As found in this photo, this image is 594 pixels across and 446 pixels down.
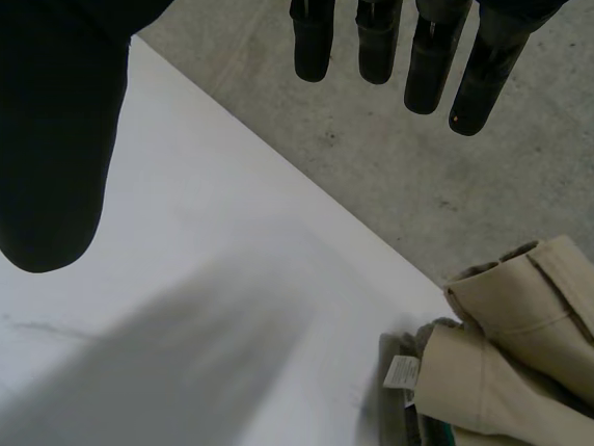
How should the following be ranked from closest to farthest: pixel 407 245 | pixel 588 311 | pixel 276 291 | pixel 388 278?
pixel 588 311, pixel 276 291, pixel 388 278, pixel 407 245

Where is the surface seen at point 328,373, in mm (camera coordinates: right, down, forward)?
(24, 115, 313)

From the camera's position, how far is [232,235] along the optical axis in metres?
0.380

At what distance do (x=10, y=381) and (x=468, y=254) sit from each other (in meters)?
0.603

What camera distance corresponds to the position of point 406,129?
61.5 centimetres

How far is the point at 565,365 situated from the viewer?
0.208m

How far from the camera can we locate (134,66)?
574 millimetres

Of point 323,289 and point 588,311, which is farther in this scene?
point 323,289

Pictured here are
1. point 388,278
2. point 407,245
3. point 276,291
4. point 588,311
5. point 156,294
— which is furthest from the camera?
point 407,245

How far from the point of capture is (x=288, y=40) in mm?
635

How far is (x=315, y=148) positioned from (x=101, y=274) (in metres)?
0.466

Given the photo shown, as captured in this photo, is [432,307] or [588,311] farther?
[432,307]

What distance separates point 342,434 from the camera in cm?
27.2

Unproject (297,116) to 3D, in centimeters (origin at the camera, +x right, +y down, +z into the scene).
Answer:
(0.1, -17.1, 66.2)

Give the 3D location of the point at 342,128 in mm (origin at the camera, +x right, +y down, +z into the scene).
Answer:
(71, -148, 644)

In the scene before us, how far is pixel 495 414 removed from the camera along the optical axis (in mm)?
204

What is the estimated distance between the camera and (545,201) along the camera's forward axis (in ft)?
1.909

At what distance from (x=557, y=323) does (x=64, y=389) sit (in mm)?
245

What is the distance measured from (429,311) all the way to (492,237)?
0.172 metres

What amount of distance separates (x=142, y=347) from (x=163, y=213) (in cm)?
13.7

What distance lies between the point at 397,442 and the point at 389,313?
0.195 metres

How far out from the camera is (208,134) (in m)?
0.545

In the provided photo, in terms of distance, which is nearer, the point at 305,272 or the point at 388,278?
the point at 305,272
